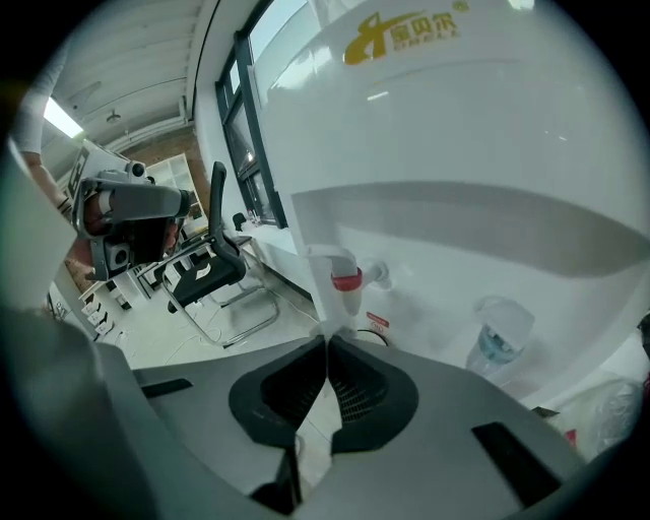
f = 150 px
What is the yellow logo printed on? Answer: The glossy white appliance
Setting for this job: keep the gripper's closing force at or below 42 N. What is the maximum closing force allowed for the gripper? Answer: 42 N
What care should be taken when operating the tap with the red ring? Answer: Go gently; water may be hot
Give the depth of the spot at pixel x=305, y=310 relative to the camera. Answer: 97.4 cm
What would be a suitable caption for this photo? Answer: A gripper faces a glossy white appliance with taps in a bright room.
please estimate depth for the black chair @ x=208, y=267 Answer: 80.7 cm
